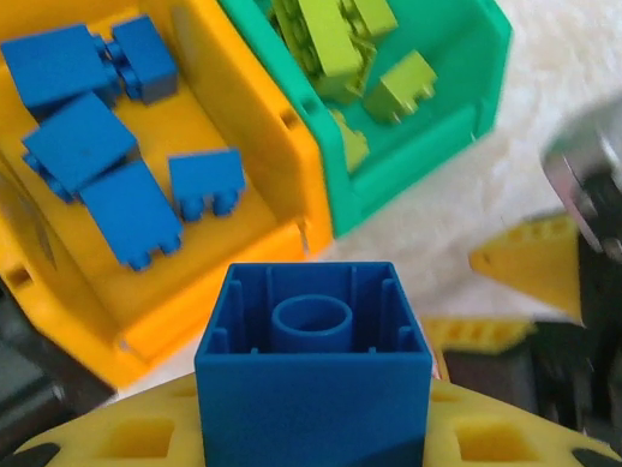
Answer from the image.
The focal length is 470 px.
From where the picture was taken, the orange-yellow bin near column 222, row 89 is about 0.22 meters away.
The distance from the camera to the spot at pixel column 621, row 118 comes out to 0.15 meters.
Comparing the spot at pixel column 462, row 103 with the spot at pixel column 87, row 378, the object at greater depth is the spot at pixel column 462, row 103.
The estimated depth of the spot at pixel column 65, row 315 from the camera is 0.16 meters.
